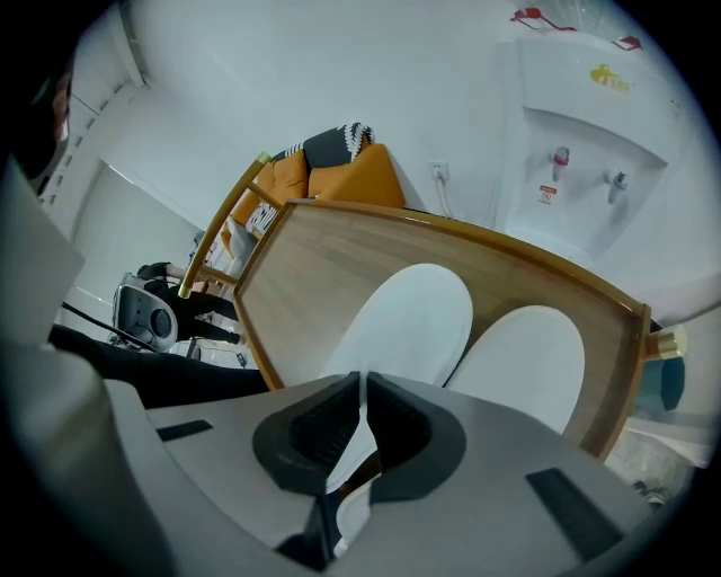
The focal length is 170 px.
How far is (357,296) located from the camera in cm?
20.5

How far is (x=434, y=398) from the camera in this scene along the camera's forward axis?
0.071 m

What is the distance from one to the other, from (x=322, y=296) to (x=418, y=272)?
0.451 feet

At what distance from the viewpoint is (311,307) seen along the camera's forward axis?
0.783ft

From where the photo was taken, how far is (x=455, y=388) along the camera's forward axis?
4.60 inches

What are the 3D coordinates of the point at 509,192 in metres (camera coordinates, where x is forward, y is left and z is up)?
(0.255, -0.297, 0.202)

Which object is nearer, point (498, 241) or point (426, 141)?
point (498, 241)

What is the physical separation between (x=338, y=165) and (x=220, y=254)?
8.680 feet

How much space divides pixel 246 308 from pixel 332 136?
0.887 meters

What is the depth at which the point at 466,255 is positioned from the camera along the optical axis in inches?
6.10

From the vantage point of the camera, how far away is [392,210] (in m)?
0.212

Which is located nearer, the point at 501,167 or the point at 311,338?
the point at 311,338

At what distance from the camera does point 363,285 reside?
20.7 centimetres

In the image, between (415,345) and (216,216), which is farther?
(216,216)

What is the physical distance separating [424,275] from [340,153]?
2.926ft

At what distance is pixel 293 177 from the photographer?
950 millimetres

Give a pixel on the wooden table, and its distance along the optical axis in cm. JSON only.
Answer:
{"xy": [316, 259], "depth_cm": 27.1}

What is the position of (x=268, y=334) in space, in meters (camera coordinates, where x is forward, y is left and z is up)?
(0.270, 0.167, -0.075)
